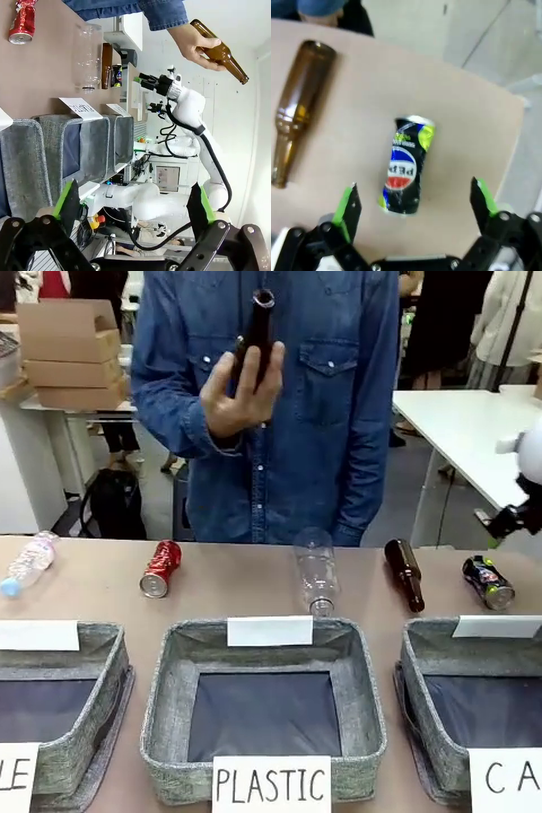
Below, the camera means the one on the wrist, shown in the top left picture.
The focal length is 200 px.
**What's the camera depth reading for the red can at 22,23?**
32.3 centimeters

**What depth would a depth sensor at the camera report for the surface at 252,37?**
247.9 centimeters

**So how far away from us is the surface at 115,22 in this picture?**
128.4 centimeters

